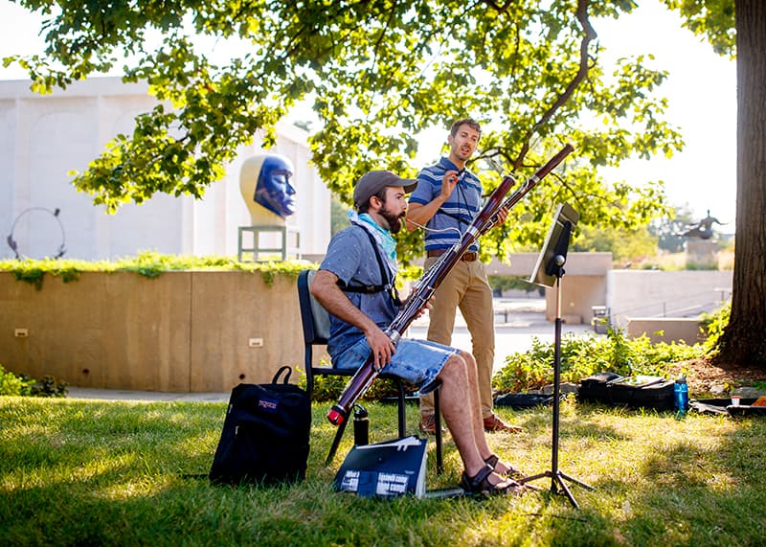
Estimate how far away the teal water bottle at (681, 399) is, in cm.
621.5
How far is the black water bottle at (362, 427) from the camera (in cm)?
414.1
